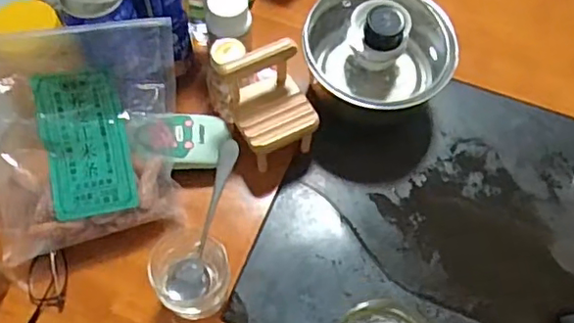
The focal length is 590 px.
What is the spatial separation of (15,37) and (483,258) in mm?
496

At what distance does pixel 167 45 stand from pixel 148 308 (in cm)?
25.4

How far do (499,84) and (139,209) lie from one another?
45.3cm

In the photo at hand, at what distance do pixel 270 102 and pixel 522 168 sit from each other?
0.289 m

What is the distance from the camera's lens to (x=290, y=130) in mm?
608

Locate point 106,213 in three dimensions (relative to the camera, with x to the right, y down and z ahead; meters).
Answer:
(-0.173, 0.050, 0.569)

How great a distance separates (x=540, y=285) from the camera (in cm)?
59.4

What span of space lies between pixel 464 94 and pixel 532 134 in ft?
0.293

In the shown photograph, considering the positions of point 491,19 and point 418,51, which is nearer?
point 418,51

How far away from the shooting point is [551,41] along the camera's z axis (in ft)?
2.474

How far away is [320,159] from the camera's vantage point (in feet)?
2.163

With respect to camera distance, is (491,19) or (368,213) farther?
(491,19)

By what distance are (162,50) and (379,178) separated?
0.268 m

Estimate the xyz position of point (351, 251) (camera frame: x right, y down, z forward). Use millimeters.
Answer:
(65, 91, 606)

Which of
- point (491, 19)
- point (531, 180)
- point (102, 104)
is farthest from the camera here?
point (491, 19)

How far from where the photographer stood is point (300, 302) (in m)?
0.580

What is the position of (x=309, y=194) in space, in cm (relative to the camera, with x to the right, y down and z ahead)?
(2.4, 3.5, 64.0)

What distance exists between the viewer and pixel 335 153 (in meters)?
0.658

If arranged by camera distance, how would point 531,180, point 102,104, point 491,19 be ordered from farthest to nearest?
1. point 491,19
2. point 531,180
3. point 102,104

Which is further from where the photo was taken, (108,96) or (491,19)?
(491,19)

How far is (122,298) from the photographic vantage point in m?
0.575

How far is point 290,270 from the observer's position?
0.594m

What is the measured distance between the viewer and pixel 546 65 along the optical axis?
0.744 meters
